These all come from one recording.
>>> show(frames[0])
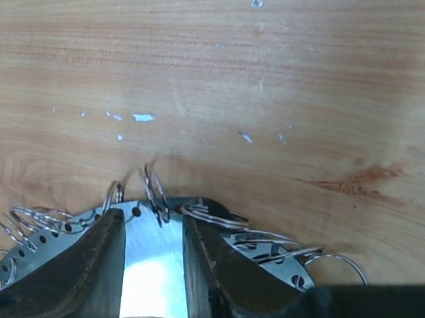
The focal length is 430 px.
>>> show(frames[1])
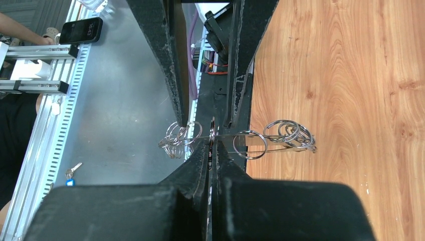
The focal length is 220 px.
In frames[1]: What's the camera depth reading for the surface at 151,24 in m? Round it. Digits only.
0.09
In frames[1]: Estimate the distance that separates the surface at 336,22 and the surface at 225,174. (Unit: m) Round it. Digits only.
0.51
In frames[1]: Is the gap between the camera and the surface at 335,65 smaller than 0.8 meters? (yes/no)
Yes.
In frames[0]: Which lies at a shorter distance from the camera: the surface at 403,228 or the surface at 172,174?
surface at 403,228
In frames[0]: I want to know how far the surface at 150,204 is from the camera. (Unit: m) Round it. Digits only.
0.16
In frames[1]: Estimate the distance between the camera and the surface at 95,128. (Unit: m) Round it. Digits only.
0.54
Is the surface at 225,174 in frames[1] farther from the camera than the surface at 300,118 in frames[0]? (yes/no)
No.
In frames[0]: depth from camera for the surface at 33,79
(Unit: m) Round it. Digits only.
0.16
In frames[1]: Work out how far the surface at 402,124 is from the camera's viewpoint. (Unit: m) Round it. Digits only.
0.38
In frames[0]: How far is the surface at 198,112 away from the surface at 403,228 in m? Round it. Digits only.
0.07
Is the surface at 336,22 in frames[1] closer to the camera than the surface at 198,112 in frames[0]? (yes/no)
No.
